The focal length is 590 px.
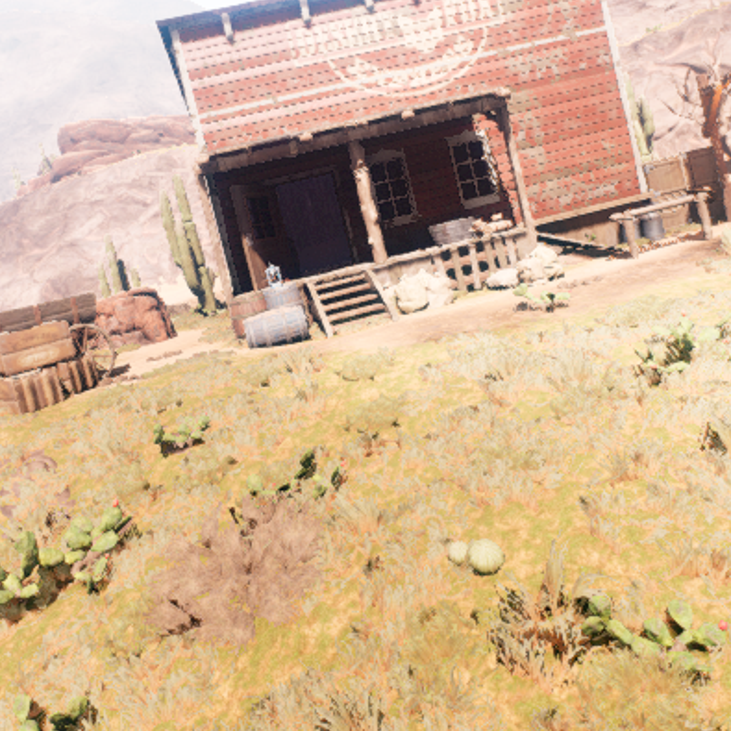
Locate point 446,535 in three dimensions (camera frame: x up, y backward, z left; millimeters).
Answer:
(-1220, -4686, -571)

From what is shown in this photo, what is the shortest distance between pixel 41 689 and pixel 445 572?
300 cm

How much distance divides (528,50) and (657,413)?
11.3 meters

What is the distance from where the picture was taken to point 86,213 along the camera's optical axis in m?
41.8

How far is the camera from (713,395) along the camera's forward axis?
5.37m

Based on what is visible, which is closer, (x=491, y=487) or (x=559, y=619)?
(x=559, y=619)

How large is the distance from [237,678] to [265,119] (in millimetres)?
11369

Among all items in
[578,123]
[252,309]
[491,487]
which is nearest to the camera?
[491,487]

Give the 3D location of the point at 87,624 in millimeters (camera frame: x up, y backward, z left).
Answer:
(-2045, -4830, 2239)

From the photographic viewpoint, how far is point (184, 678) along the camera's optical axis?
419cm

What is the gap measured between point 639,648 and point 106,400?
261 inches

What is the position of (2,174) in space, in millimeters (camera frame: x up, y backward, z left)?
(24875, -70176, 47508)

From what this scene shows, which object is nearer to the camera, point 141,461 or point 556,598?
point 556,598

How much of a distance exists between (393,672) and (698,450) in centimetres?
277

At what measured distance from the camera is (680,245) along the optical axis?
39.8 ft

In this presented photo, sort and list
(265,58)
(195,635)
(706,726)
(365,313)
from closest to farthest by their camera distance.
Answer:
(706,726) < (195,635) < (365,313) < (265,58)

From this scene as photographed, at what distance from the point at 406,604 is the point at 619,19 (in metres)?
42.3

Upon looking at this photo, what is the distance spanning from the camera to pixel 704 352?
5.82 metres

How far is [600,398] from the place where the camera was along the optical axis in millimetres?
5699

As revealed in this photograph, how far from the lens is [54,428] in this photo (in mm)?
7443

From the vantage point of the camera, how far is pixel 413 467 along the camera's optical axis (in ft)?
18.5

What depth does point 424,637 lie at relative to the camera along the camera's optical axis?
12.8 ft

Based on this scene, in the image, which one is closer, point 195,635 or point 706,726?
point 706,726
